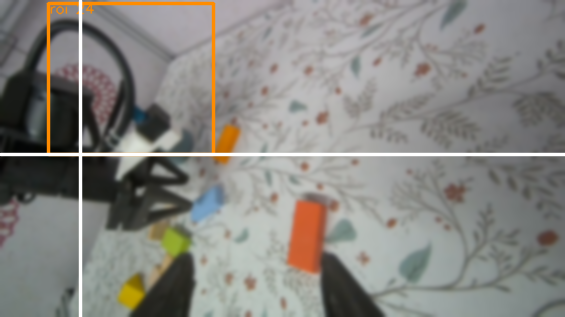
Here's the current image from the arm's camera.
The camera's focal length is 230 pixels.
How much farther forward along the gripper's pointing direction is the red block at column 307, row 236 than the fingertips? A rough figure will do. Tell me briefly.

Close to 10 centimetres.

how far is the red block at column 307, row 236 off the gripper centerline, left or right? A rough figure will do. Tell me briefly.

From here, 5 centimetres right.

